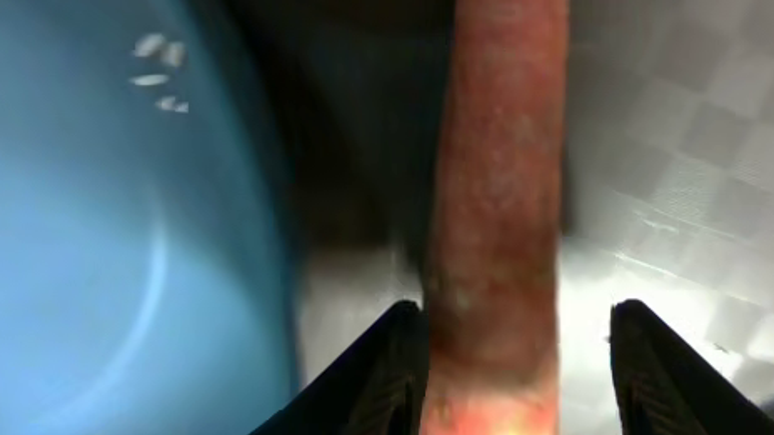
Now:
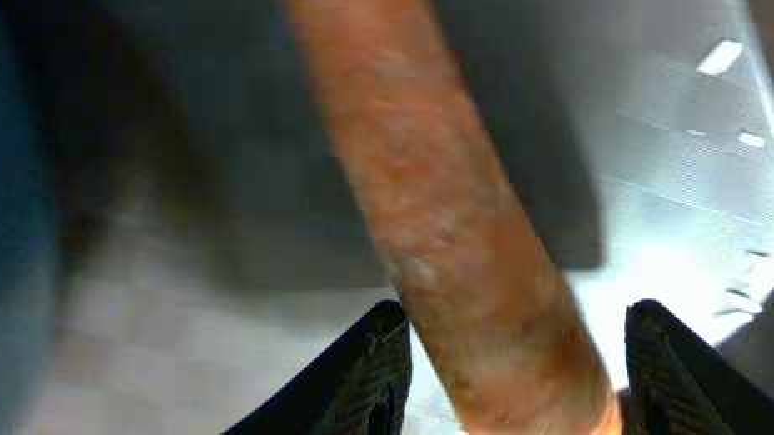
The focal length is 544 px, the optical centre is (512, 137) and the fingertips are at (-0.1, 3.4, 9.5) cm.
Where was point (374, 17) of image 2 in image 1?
[520, 86]
